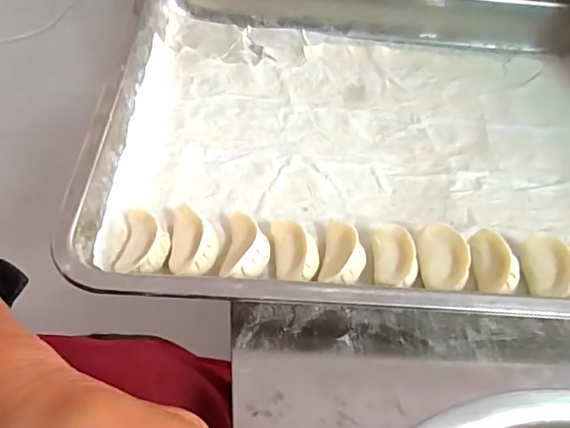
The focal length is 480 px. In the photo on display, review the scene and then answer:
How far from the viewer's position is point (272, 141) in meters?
0.411

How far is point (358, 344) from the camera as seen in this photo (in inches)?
12.61

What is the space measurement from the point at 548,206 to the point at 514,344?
0.124 metres

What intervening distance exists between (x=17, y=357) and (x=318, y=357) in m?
0.192

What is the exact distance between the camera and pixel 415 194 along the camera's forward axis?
38.6cm

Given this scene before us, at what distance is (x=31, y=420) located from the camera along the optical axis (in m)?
0.144

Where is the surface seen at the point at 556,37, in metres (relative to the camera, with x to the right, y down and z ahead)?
(0.276, -0.179, 0.487)

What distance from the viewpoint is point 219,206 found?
0.372m

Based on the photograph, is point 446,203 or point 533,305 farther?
point 446,203

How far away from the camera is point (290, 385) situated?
302 mm

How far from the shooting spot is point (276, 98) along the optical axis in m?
0.439

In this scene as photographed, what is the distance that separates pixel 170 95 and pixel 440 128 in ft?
0.800

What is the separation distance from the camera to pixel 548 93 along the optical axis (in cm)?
45.6

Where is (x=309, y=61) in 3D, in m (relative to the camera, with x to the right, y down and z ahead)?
(0.024, -0.151, 0.473)

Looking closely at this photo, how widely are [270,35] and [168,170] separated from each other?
19.7 centimetres

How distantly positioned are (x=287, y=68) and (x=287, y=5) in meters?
0.073

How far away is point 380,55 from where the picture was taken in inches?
18.95

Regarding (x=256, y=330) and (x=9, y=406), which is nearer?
(x=9, y=406)

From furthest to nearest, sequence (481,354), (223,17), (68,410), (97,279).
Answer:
(223,17) > (481,354) > (97,279) > (68,410)

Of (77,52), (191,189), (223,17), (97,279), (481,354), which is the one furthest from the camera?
(77,52)

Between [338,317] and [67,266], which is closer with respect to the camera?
[67,266]

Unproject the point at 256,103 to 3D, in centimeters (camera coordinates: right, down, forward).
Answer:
(-2.6, -10.1, 43.5)

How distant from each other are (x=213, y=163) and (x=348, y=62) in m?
0.179
